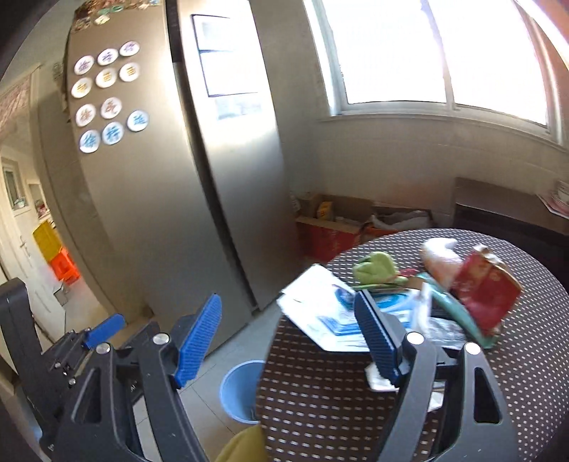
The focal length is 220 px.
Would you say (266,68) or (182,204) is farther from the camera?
(266,68)

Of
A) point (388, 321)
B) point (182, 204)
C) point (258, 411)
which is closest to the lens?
point (388, 321)

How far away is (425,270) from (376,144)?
107.9cm

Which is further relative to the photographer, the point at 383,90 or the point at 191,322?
the point at 383,90

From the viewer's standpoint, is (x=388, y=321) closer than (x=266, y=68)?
Yes

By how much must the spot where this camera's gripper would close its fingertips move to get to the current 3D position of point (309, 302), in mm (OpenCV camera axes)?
(27, 48, 140)

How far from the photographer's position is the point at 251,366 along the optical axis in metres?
0.740

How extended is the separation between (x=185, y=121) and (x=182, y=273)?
636mm

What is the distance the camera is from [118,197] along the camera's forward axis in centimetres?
57.5

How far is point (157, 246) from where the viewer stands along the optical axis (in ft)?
2.425

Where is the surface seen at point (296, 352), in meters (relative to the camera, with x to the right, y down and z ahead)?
(0.012, 0.147, 0.251)

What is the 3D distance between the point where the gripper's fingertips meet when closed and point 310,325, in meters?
0.134

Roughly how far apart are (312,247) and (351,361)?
1.383 metres

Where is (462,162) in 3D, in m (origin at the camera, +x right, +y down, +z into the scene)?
(0.953, -0.409, 0.858)

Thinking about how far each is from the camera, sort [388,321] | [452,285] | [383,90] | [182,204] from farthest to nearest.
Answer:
[383,90] → [182,204] → [452,285] → [388,321]

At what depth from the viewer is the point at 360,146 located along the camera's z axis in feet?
4.072

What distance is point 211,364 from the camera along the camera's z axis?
893 millimetres

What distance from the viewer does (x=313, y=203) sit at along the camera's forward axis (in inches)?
59.21

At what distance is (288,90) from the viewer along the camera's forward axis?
4.351ft

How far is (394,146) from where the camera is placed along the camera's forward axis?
109.8 cm

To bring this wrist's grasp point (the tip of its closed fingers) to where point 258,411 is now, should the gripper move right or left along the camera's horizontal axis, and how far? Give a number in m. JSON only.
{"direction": "left", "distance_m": 0.033}

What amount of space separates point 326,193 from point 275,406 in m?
1.519

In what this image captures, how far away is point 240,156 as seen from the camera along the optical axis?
37.65 inches

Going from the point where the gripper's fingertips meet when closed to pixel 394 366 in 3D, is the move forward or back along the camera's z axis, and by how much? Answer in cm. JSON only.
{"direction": "back", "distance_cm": 6.5}

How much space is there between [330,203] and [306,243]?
1.139 feet

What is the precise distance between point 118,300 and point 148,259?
3.078 ft

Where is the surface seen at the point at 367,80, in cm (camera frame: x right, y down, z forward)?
(52.8, -103.3, 109.4)
